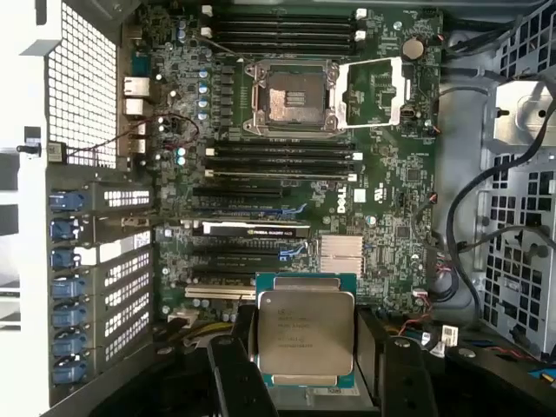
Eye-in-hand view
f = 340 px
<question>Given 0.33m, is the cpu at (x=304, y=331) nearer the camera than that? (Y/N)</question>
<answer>Y</answer>
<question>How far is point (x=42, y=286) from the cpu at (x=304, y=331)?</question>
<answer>approx 0.166m</answer>
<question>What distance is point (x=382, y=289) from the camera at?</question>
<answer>Approximately 0.357m.</answer>
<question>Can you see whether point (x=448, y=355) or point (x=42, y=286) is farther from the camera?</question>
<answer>Point (x=42, y=286) is further away.</answer>
